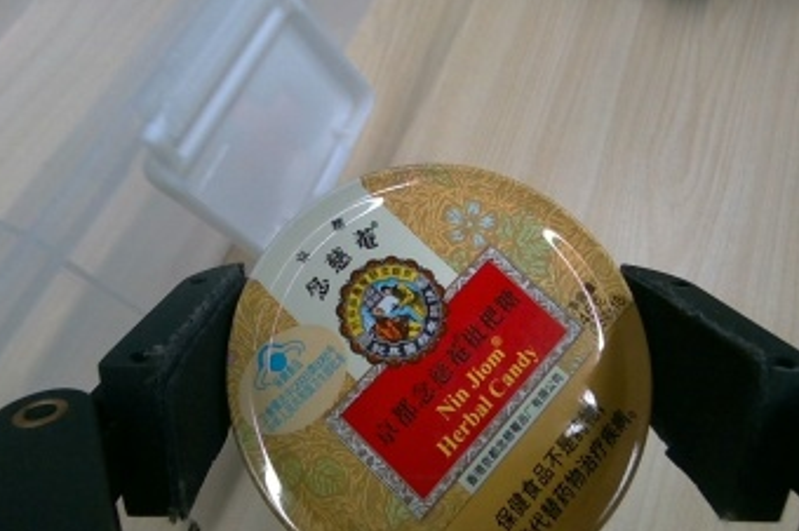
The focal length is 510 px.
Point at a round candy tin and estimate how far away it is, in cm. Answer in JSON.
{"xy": [442, 391], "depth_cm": 7.8}
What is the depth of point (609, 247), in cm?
22.0
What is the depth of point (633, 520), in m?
0.18
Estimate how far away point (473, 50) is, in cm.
25.5
